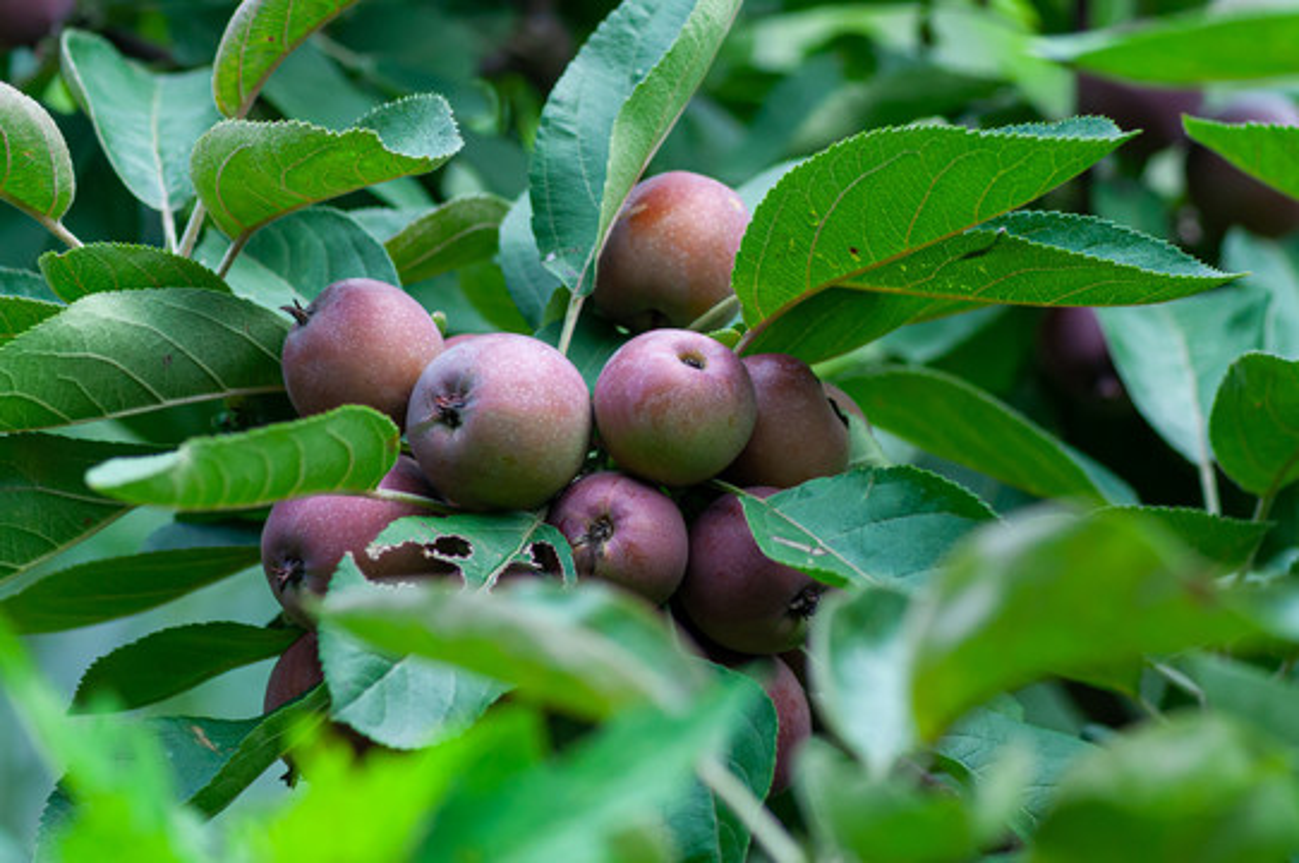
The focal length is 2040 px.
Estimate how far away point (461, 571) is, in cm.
46.7
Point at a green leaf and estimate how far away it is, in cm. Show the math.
Location: (535, 643)
Edge pixels: (324, 605), (698, 672)
Size in pixels = √((698 − 324)² + (672 − 605)²) = 380 px
True size ≈ 6.3 cm
Distance from the camera = focal length × true size ÷ size in pixels = 2040 × 6.3 ÷ 380 = 33.8 cm
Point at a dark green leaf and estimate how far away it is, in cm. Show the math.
Location: (260, 463)
Edge pixels: (92, 487), (399, 442)
Size in pixels = √((399 − 92)² + (487 − 442)²) = 310 px
True size ≈ 6.5 cm
Distance from the camera = focal length × true size ÷ size in pixels = 2040 × 6.5 ÷ 310 = 42.8 cm
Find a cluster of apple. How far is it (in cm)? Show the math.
Location: (554, 427)
Edge pixels: (291, 399), (847, 456)
Size in pixels = √((847 − 291)² + (456 − 399)²) = 559 px
True size ≈ 13.4 cm
Distance from the camera = focal length × true size ÷ size in pixels = 2040 × 13.4 ÷ 559 = 48.9 cm
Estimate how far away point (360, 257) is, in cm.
55.5
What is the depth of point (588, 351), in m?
0.548
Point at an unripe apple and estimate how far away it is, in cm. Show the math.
Location: (499, 423)
Edge pixels: (411, 442), (588, 403)
Size in pixels = √((588 − 411)² + (442 − 403)²) = 181 px
True size ≈ 4.3 cm
Distance from the camera = focal length × true size ÷ size in pixels = 2040 × 4.3 ÷ 181 = 48.5 cm
